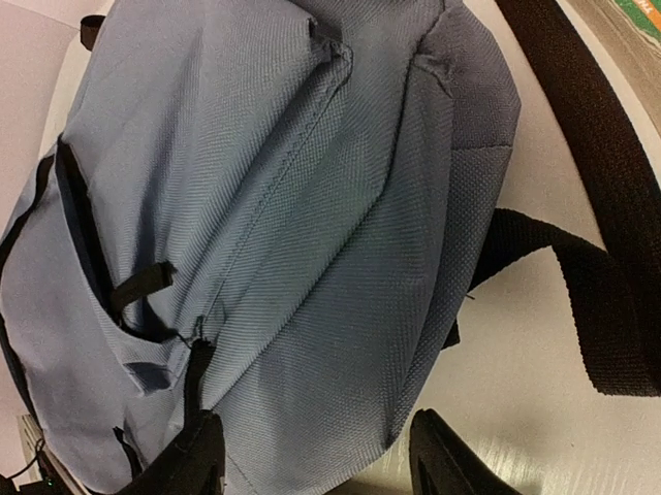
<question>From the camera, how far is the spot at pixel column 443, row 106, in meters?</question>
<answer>0.096</answer>
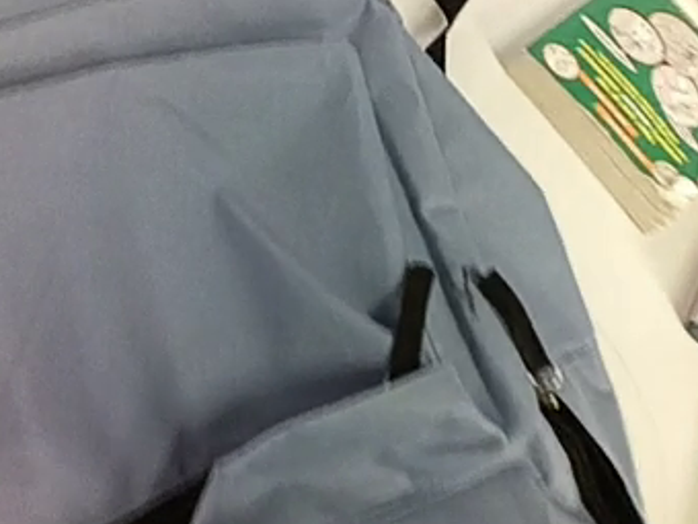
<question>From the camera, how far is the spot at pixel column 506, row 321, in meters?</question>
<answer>0.286</answer>
